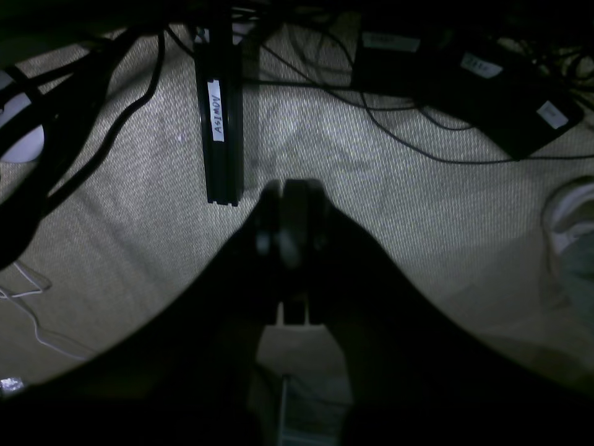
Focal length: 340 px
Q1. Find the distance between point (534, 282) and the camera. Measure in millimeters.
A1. Roughly 758 millimeters from the viewpoint.

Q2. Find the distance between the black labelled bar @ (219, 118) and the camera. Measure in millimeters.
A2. Roughly 569 millimeters from the viewpoint.

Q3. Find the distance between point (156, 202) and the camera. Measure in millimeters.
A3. Roughly 785 millimeters from the viewpoint.

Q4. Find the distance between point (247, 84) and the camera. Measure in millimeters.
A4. Roughly 568 millimeters from the viewpoint.

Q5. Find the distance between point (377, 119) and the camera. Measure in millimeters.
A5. Roughly 576 millimeters from the viewpoint.

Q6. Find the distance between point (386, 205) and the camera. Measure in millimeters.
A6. Roughly 679 millimeters from the viewpoint.

